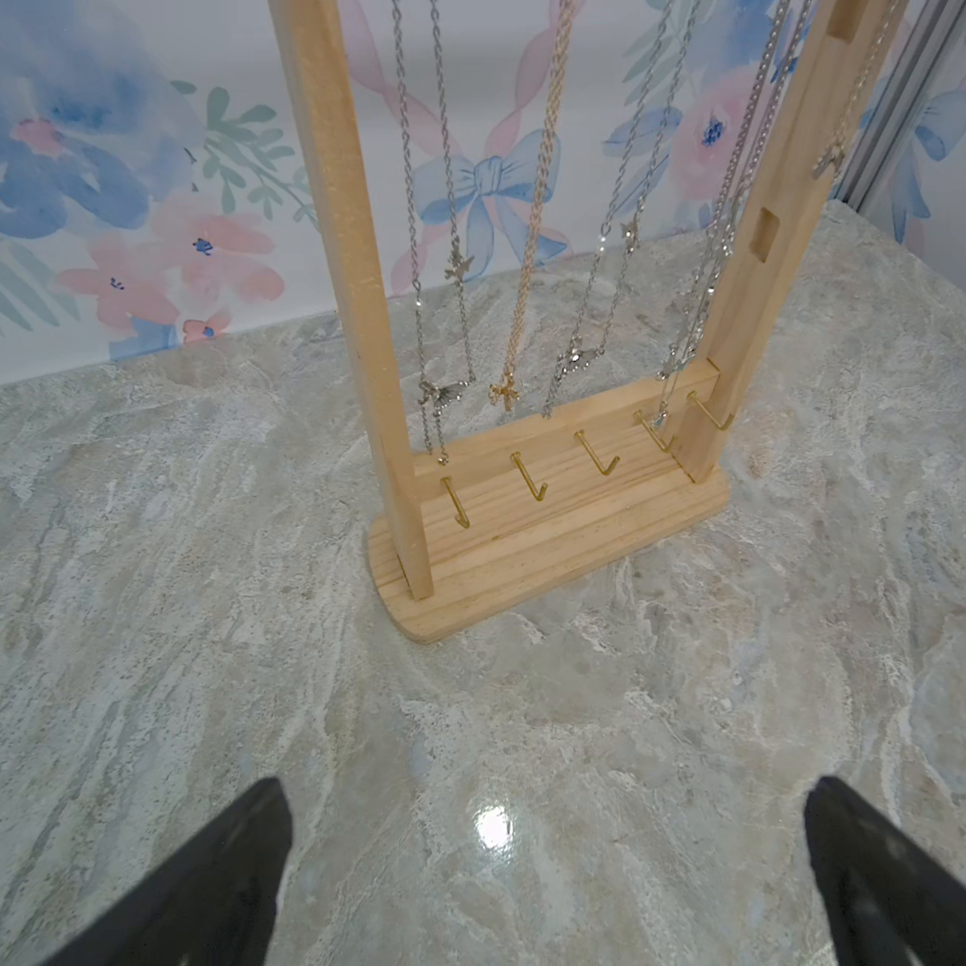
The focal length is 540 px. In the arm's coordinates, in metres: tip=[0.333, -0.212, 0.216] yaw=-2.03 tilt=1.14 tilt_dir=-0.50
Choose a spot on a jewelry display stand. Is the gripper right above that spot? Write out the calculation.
Jewelry display stand: pixel (549, 494)
Spot straight below the gripper: (516, 889)
Error right in the image ≈ 0.015 m
Error up in the image ≈ 0.207 m
Image right, in the arm's axes = (cos(yaw), sin(yaw)) = (cos(-2.03), sin(-2.03)) = (-0.443, -0.896)
Image up, in the arm's axes = (-sin(yaw), cos(yaw)) = (0.896, -0.443)
Move = error right * image right + error up * image up = 0.015 * (-0.443, -0.896) + 0.207 * (0.896, -0.443) = (0.179, -0.105) m
Target = tip + move = (0.333, -0.212) + (0.179, -0.105) = (0.512, -0.317) m
Distance to move = sqrt(0.179^2 + (-0.105)^2) = 0.208 m
Lined up (within 0.02 m)? 0.208 >= 0.02, so no
